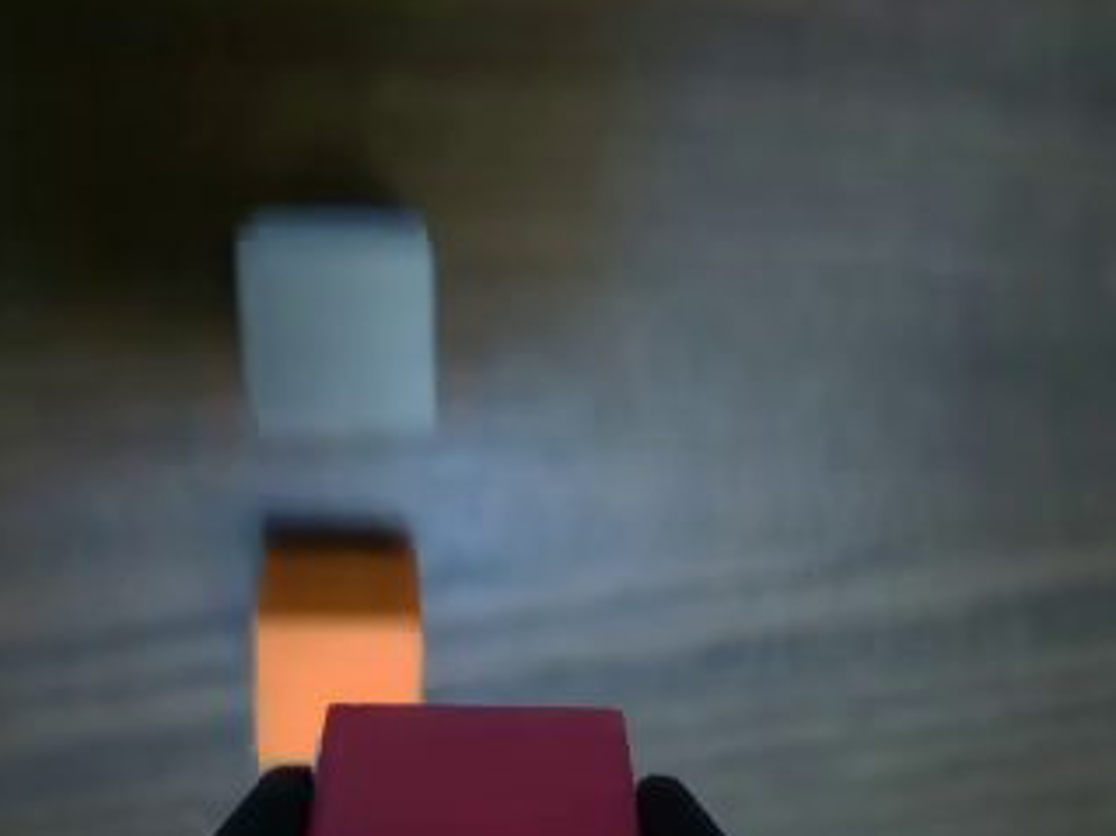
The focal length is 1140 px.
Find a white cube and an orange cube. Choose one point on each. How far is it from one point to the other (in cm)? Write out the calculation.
White cube: pixel (330, 264), depth ≈ 16.3 cm
Orange cube: pixel (337, 592), depth ≈ 17.8 cm
Gap in the image plane ≈ 4.9 cm
Depth gap = 17.8 - 16.3 = 1.5 cm
Distance = √(gap in the image plane² + depth gap²) = √(4.9² + 1.5²) = 5.1 cm
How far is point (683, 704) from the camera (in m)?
0.208
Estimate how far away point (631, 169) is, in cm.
17.7
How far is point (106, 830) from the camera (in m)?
0.206
